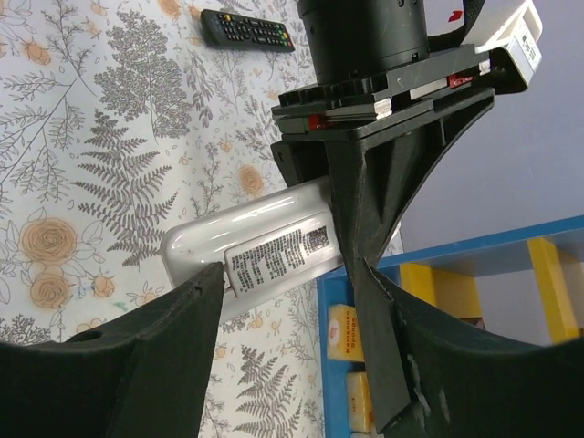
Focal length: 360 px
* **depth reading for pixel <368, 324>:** 0.116 m
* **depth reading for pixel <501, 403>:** 0.049 m
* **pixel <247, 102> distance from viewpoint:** 0.499 m
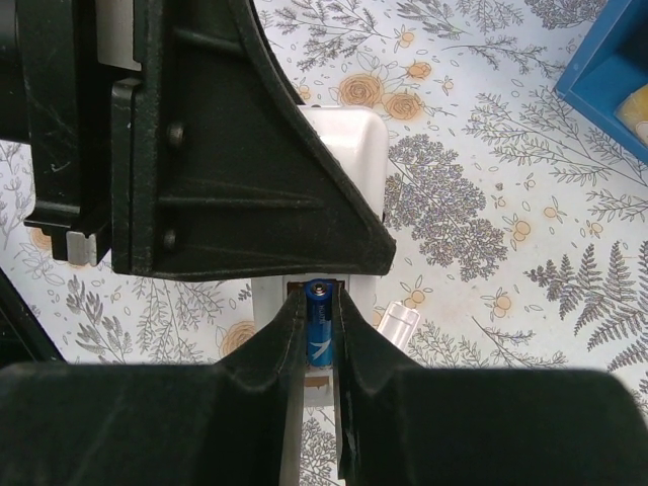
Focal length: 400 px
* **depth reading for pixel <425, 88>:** 0.344 m
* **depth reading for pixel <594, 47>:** 0.273 m
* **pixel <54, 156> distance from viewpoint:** 0.089 m
